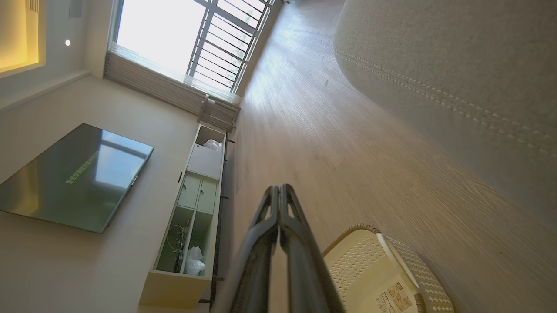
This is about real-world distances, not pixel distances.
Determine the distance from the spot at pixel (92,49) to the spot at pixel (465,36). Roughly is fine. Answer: ~4.2 metres
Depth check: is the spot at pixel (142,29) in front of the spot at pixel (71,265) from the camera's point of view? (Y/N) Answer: N
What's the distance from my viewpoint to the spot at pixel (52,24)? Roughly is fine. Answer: ~2.3 metres
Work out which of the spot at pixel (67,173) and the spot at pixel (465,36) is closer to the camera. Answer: The spot at pixel (465,36)
